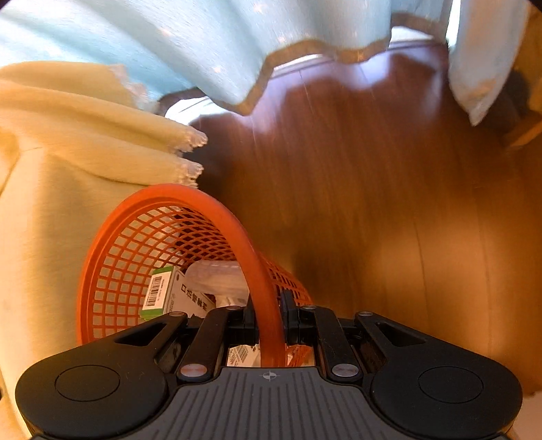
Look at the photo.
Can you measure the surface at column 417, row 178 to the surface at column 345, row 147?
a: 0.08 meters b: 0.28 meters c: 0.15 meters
c
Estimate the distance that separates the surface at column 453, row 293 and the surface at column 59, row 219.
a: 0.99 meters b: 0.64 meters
b
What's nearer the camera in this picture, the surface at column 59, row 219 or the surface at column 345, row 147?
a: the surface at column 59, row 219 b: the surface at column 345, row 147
a
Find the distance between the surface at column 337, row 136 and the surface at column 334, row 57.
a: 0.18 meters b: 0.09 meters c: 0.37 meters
a
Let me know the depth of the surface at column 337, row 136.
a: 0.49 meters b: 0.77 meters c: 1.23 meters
a
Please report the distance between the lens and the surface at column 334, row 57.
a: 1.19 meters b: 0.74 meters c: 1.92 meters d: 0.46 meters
d
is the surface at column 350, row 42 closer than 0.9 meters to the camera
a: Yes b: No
a
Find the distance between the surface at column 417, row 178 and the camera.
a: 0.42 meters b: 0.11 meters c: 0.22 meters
a
